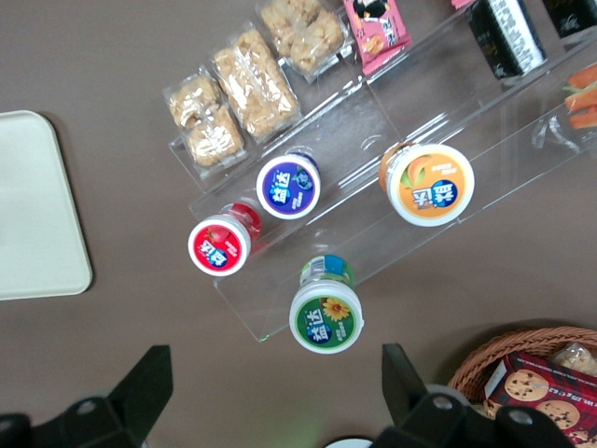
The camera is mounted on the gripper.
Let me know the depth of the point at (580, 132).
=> 293 millimeters
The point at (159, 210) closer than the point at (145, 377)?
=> no
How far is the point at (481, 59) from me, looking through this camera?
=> 420 millimeters
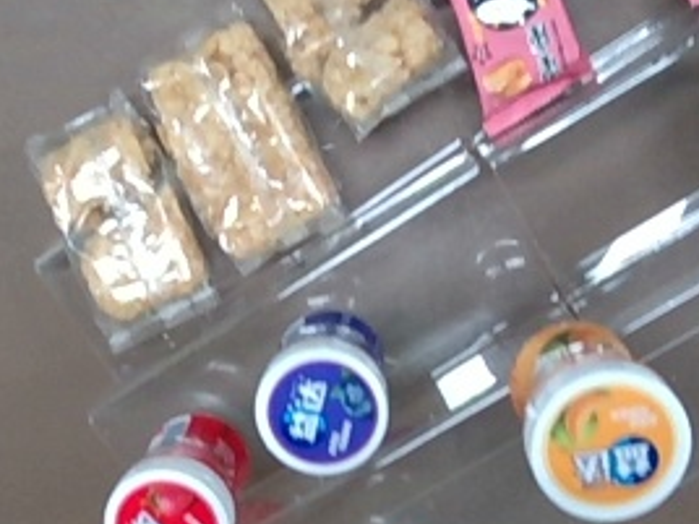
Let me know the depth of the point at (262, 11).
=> 550 millimeters
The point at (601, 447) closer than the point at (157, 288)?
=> yes
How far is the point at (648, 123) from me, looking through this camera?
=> 550 millimeters
